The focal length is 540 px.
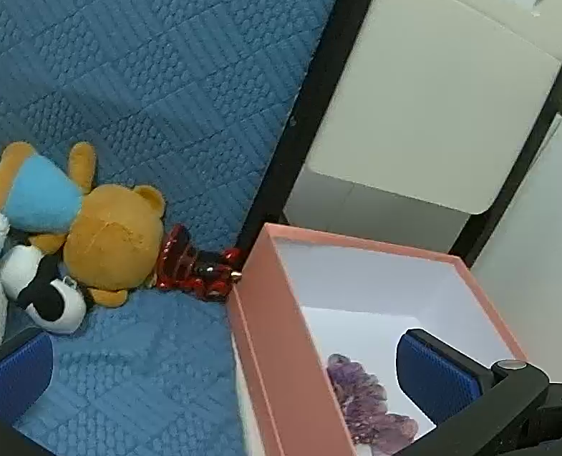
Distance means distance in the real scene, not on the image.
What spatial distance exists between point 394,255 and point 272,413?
0.936ft

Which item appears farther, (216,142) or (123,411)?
(216,142)

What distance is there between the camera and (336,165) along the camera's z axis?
24.57 inches

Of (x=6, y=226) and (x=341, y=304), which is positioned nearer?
(x=6, y=226)

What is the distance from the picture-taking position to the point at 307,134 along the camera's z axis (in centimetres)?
58.6

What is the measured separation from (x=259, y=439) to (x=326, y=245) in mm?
248

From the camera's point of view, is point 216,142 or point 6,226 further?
point 216,142

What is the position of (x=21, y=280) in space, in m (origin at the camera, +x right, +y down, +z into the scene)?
(-0.259, 0.055, 0.492)

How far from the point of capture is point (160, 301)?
2.006 feet

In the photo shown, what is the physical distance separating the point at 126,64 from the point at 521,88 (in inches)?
19.16

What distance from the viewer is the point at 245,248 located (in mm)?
645

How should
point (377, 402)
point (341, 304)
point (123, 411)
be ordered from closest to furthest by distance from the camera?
1. point (123, 411)
2. point (377, 402)
3. point (341, 304)

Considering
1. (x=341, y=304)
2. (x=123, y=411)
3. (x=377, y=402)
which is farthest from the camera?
(x=341, y=304)

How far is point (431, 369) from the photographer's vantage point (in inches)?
4.80

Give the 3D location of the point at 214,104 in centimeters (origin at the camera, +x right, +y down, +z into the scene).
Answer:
(-7.2, -13.5, 57.7)

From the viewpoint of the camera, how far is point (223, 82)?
565mm

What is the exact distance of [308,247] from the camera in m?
0.64

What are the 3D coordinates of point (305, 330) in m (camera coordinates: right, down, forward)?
(0.023, 0.094, 0.491)

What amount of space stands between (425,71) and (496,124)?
0.468ft

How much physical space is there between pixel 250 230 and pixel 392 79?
0.24m

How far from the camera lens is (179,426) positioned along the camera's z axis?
1.619 feet

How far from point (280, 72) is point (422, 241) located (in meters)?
0.34

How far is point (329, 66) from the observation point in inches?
21.73
